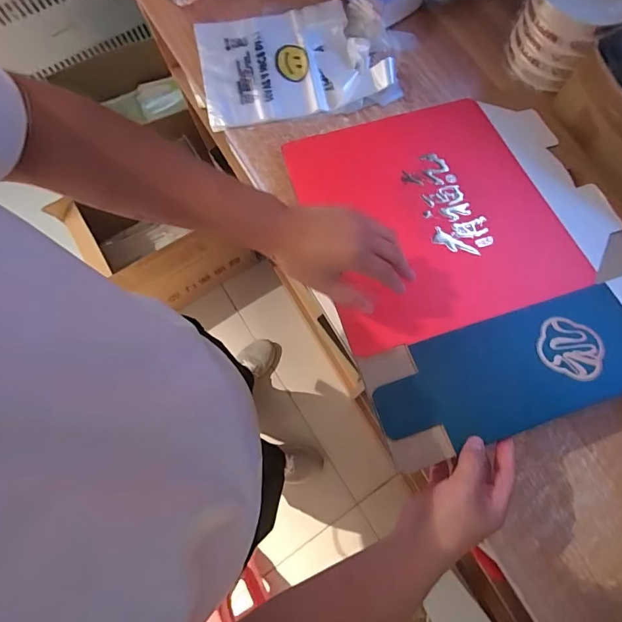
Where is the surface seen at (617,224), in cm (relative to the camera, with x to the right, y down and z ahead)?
(38.4, -10.9, 47.1)

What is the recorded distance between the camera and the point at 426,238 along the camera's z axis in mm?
489

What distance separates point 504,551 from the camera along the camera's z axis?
1.482 feet

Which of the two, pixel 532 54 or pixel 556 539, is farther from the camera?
pixel 532 54

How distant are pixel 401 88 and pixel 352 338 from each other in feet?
1.343

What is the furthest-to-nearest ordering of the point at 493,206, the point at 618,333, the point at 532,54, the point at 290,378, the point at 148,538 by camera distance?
the point at 290,378, the point at 532,54, the point at 493,206, the point at 618,333, the point at 148,538

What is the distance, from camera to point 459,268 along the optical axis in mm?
464

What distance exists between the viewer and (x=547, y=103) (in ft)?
1.901

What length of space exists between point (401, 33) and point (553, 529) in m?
0.724

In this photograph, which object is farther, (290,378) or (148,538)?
(290,378)

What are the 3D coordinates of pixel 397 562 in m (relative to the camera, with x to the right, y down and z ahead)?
(0.068, 0.191, 0.318)

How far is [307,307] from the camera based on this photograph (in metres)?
0.962

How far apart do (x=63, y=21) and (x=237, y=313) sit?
1024mm

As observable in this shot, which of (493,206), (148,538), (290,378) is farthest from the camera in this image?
(290,378)

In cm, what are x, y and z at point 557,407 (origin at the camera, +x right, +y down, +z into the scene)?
(24.5, 9.4, 38.8)

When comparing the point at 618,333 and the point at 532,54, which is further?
the point at 532,54

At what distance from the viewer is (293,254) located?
361mm

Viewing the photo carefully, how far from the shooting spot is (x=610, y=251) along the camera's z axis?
1.508 ft

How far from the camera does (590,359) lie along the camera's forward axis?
40.4 centimetres

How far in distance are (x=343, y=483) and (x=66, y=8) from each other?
64.00 inches

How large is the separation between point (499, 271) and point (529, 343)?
0.303ft

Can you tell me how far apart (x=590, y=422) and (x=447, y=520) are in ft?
0.893

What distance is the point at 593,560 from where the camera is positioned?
0.435 metres
